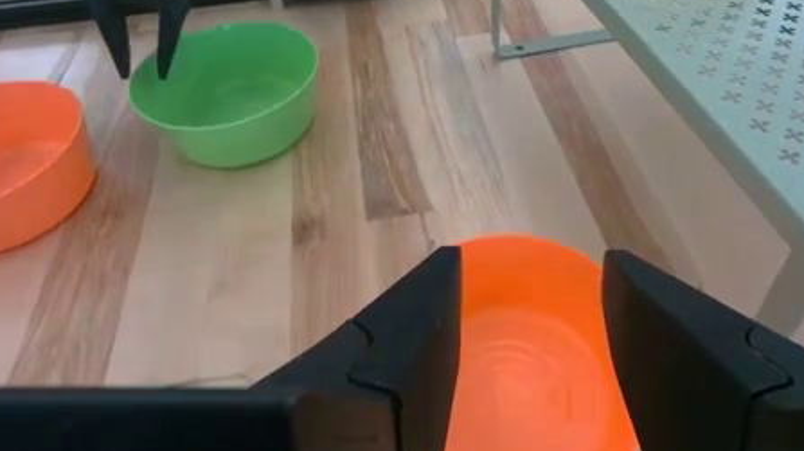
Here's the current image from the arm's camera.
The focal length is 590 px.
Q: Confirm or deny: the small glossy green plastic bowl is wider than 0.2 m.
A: No.
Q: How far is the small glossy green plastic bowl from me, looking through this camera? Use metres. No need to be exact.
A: 0.42
